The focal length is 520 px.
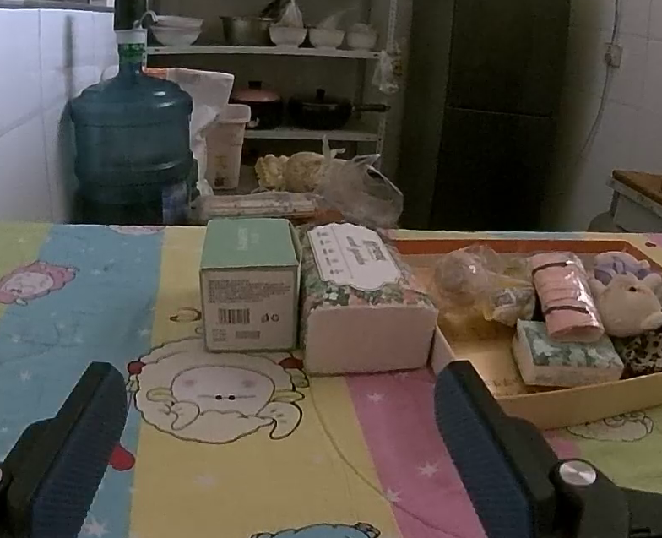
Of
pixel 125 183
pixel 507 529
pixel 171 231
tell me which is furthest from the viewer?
pixel 125 183

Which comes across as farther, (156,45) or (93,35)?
(156,45)

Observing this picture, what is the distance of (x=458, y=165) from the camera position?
2.034 m

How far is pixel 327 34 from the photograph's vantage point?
6.243 ft

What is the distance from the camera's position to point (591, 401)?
0.296 metres

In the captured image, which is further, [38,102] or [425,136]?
[425,136]

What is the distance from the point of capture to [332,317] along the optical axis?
32.0 centimetres

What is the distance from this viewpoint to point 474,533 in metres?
0.233

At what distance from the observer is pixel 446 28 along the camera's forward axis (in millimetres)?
1837

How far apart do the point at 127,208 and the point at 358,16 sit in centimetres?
157.9

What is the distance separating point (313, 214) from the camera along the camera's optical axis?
3.703 feet

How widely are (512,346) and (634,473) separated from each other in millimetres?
145

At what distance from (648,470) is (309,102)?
199.1 centimetres

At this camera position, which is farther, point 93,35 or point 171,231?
point 93,35

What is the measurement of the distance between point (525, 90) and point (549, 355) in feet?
6.226

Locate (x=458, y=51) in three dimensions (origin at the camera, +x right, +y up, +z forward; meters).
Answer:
(0.507, 0.823, 1.834)

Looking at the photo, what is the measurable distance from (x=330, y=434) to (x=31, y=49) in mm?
780

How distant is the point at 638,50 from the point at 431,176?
1.036m

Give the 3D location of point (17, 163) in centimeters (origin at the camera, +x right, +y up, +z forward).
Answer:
(-47.8, 15.7, 67.8)

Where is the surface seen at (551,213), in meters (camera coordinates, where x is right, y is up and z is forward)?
(1.066, 0.251, 2.330)

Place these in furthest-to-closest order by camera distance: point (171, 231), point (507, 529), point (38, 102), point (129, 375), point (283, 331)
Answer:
1. point (38, 102)
2. point (171, 231)
3. point (283, 331)
4. point (129, 375)
5. point (507, 529)

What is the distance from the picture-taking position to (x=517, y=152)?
6.742 feet

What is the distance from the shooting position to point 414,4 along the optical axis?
211.5 centimetres
